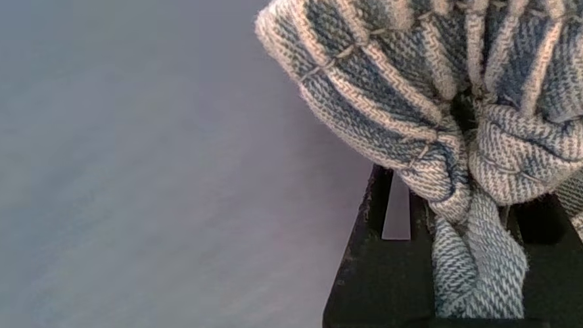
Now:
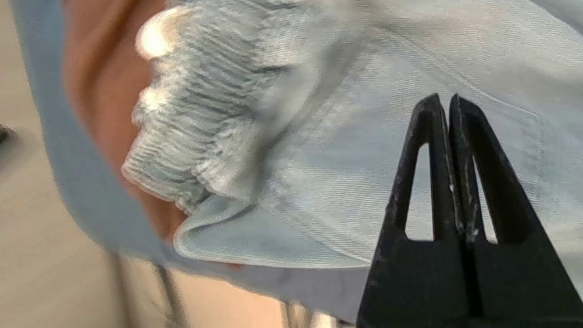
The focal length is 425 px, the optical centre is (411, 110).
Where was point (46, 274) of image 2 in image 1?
out of view
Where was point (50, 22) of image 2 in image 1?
out of view
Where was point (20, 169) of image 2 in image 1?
out of view
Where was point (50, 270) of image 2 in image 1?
out of view
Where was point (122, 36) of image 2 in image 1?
out of view
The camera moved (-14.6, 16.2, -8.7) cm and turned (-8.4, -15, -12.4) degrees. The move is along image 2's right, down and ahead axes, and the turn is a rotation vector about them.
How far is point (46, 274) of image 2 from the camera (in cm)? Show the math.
Same point in image 1: out of view, so can't triangulate
Depth by eye ≈ 120.8 cm
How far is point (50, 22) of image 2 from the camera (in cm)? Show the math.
Same point in image 1: out of view, so can't triangulate
Depth by eye ≈ 37.3 cm
